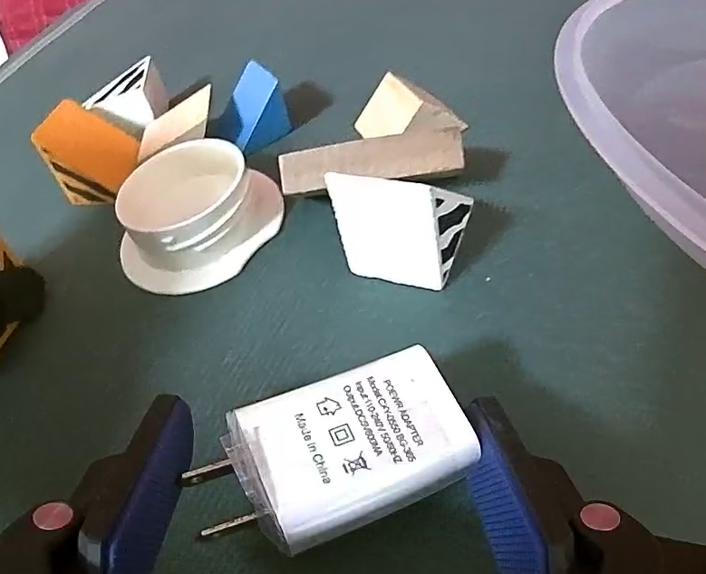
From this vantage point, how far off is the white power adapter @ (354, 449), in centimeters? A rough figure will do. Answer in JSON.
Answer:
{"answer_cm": 10}
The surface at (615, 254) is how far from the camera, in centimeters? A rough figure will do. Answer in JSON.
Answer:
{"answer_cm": 16}
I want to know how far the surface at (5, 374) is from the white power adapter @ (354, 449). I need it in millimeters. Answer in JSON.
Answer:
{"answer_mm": 143}
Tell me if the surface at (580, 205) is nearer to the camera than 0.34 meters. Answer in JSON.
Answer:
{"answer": true}
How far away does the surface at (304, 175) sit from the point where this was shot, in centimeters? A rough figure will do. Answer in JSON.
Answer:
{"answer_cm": 18}
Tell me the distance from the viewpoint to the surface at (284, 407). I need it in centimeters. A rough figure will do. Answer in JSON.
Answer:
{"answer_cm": 11}
